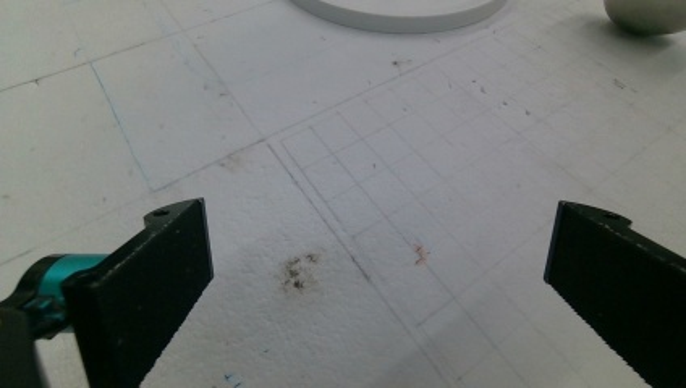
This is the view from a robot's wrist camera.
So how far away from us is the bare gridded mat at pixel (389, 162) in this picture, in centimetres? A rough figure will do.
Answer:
It's roughly 19 cm from the lens.
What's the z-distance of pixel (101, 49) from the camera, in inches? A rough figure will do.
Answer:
It's roughly 9 in from the lens.
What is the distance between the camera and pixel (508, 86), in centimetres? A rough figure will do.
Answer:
23 cm, roughly.
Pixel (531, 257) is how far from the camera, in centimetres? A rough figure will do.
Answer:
Maybe 16 cm.
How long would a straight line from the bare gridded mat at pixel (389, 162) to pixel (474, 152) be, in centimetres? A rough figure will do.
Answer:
The distance is about 5 cm.
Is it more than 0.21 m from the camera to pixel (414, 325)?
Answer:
No.
